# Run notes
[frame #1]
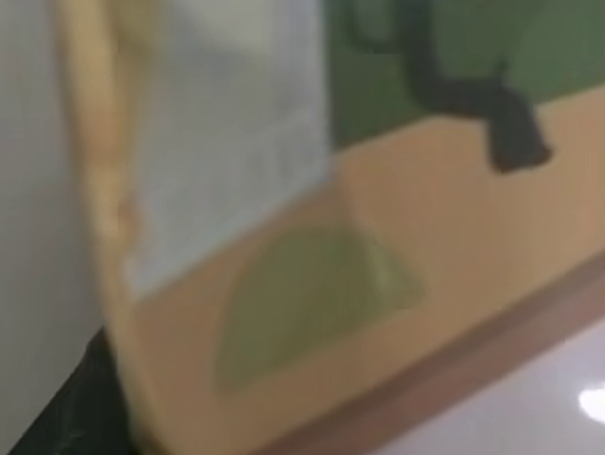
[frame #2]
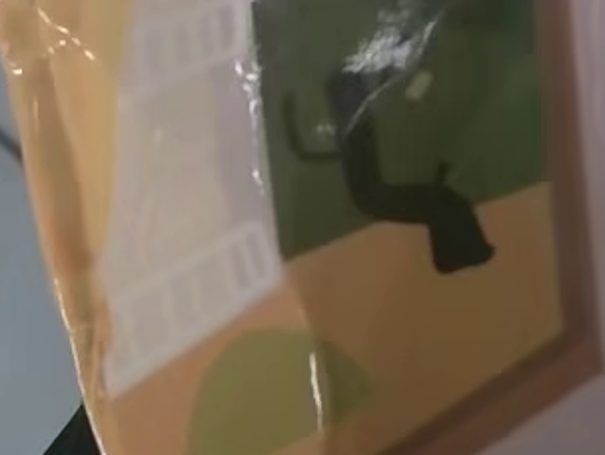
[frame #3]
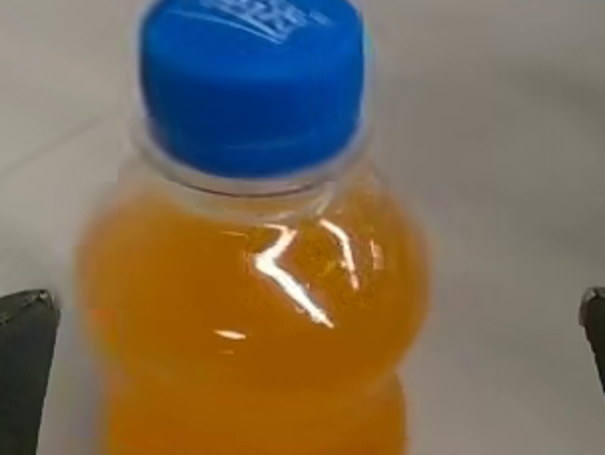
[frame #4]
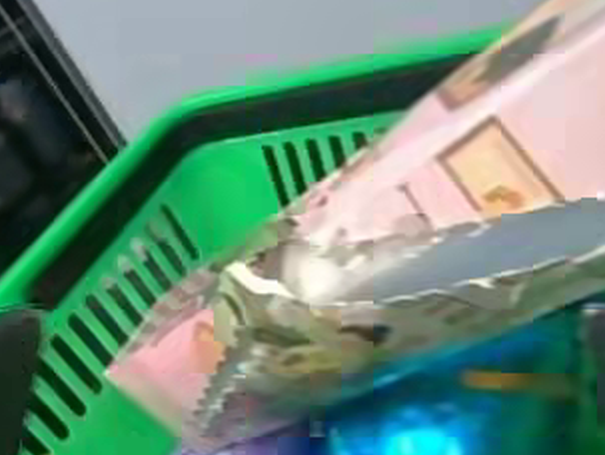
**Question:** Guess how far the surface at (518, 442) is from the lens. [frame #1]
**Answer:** Approx. 5.9 cm.

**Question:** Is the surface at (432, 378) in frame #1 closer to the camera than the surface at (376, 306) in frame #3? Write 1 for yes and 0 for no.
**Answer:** 1

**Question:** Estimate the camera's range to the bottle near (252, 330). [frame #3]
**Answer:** Approx. 10.5 cm.

